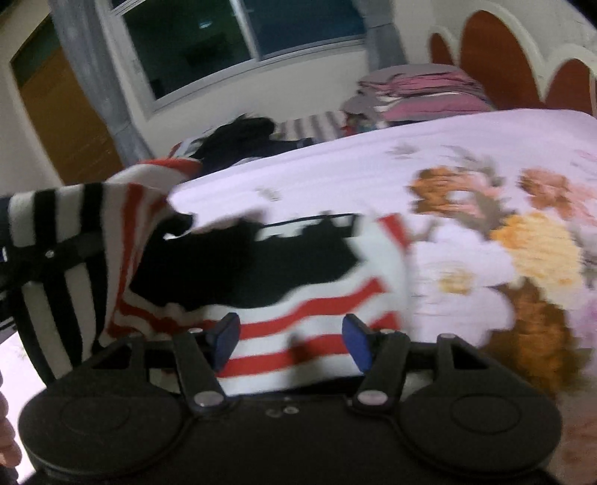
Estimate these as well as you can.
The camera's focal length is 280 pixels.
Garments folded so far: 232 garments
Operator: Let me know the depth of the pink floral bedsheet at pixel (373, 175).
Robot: 0.386 metres
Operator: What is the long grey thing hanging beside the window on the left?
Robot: A curtain
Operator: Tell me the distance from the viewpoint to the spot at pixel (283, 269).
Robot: 0.281 metres
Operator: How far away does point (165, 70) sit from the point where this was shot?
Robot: 1.527 metres
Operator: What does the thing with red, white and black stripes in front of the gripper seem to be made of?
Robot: Fabric
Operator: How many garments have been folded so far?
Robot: So far, 232 garments have been folded.
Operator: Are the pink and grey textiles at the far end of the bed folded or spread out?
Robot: Folded and stacked
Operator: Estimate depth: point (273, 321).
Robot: 0.233 metres
